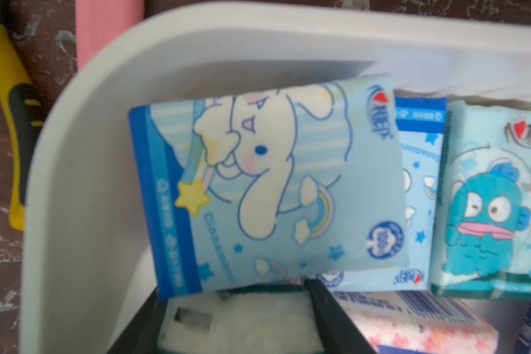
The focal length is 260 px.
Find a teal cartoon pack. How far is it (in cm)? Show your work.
Pixel: (273, 194)
Opposite edges: (143, 203), (402, 167)
Size in the image = √((402 - 143)² + (203 - 167)²) = 261 px
Actual size ≈ 7.0 cm
Distance = focal length · actual size / size in the image = 260 · 7.0 / 261 = 7.0 cm
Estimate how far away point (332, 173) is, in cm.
6.7
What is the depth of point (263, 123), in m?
0.067
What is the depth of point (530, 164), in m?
0.096
